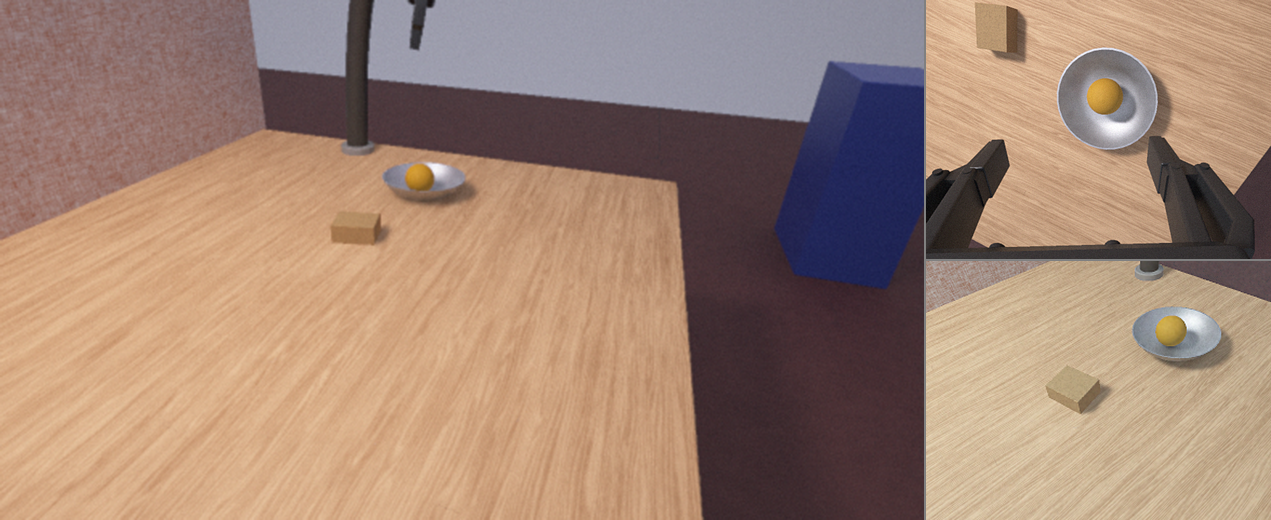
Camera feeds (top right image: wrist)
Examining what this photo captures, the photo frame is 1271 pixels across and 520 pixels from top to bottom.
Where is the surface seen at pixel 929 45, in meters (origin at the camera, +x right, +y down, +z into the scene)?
(-0.380, -0.190, 0.513)

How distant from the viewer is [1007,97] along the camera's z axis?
0.509 m

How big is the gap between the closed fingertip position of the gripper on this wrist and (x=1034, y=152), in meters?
0.409

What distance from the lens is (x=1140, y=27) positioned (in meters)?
0.406

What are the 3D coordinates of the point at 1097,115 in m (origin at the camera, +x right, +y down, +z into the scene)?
(-0.002, -0.028, 0.470)

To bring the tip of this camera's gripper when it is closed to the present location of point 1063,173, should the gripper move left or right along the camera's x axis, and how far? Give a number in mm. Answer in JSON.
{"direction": "left", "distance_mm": 68}

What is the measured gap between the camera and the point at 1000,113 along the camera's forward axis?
526mm

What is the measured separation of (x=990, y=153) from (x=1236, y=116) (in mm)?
424

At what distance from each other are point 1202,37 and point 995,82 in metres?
0.423

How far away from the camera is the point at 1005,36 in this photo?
0.429 meters

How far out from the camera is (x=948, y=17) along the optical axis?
483 mm

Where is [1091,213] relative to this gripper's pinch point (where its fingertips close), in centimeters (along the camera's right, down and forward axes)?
(-0.5, 19.1, 40.0)

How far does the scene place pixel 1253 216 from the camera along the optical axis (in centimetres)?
114.3

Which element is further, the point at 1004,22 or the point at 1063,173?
the point at 1063,173

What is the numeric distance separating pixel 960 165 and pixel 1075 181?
0.319 m

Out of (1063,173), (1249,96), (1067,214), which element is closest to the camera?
(1249,96)

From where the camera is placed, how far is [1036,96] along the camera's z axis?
492 mm

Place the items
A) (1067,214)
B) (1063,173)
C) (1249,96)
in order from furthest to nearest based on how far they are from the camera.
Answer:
(1067,214)
(1063,173)
(1249,96)

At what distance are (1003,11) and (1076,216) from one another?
1.548ft

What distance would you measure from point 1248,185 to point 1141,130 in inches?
38.19

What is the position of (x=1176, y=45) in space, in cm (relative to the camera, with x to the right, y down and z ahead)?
(13.8, -14.8, 40.2)

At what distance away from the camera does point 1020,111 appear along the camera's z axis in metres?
0.513

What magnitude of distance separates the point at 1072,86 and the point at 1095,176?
21.0 cm

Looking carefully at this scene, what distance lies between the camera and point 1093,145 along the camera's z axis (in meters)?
0.450

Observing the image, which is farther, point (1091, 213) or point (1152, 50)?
point (1091, 213)

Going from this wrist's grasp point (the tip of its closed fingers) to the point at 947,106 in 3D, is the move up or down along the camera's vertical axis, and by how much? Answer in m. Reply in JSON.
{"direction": "up", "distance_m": 0.071}
